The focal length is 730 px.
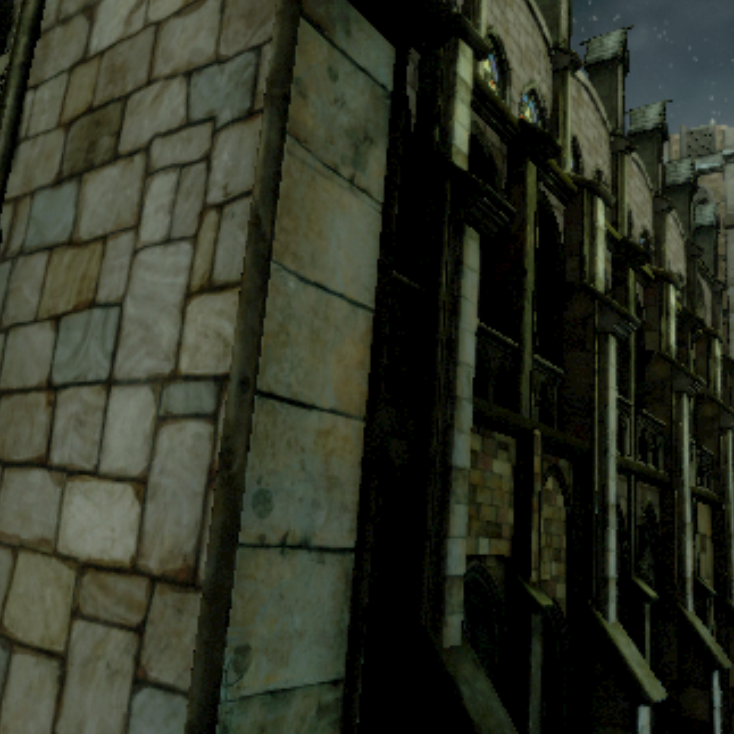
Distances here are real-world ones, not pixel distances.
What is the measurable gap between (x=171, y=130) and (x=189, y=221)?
618 millimetres

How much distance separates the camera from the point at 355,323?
351cm

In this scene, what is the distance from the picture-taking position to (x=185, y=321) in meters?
3.30

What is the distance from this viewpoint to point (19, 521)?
3.74m

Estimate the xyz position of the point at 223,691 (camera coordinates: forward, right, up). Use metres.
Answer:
(2.69, -0.53, -1.20)

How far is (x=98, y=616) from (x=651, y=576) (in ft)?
57.1

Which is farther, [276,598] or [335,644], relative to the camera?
[335,644]

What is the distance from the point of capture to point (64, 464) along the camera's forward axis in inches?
142

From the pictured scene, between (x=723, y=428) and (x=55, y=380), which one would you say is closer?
(x=55, y=380)

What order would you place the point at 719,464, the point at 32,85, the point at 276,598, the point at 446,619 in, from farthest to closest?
1. the point at 719,464
2. the point at 446,619
3. the point at 32,85
4. the point at 276,598

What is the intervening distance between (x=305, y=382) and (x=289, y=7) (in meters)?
1.67

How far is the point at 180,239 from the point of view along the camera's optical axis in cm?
347

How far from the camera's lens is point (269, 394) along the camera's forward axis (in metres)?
2.98

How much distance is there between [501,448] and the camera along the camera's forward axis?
37.8 feet

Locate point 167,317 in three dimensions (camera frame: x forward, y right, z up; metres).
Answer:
(3.39, -0.95, 0.24)

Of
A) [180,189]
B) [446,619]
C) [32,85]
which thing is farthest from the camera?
[446,619]

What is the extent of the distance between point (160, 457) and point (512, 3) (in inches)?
859

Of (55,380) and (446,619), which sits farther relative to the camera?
(446,619)

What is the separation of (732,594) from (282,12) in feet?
80.5

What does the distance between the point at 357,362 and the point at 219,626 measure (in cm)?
138

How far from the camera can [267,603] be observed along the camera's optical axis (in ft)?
9.52

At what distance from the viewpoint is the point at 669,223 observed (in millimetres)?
35562

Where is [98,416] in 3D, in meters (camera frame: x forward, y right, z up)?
(3.52, -1.33, -0.25)
